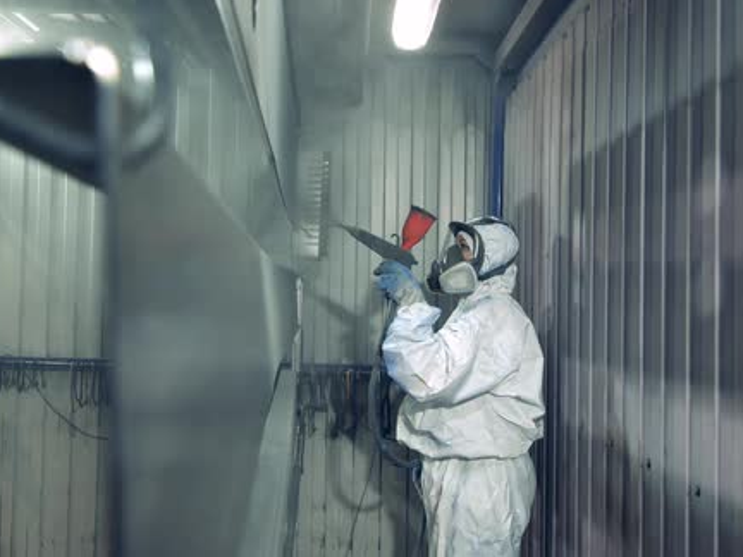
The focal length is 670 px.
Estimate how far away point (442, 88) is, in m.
2.825
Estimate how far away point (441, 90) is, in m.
2.823
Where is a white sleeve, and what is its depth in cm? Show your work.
Pixel: (441, 355)
Endpoints: (386, 337), (504, 377)
Span in pixels = √((504 − 386)² + (377 − 337)²) = 125 px
Real span ≈ 38.5 cm
Depth = focal length × real span ÷ span in pixels = 670 × 38.5 ÷ 125 = 206.4 cm
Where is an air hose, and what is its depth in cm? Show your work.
Pixel: (379, 404)
Endpoints: (387, 301), (391, 463)
Span in pixels = √((391 − 387)² + (463 − 301)²) = 162 px
Real span ≈ 59.5 cm
Depth = focal length × real span ÷ span in pixels = 670 × 59.5 ÷ 162 = 246.1 cm
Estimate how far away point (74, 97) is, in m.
0.546
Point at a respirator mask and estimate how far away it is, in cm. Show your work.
Pixel: (456, 262)
Endpoints: (444, 293), (489, 217)
Span in pixels = √((489 − 444)² + (293 − 217)²) = 88 px
Real span ≈ 29.5 cm
Depth = focal length × real span ÷ span in pixels = 670 × 29.5 ÷ 88 = 224.6 cm
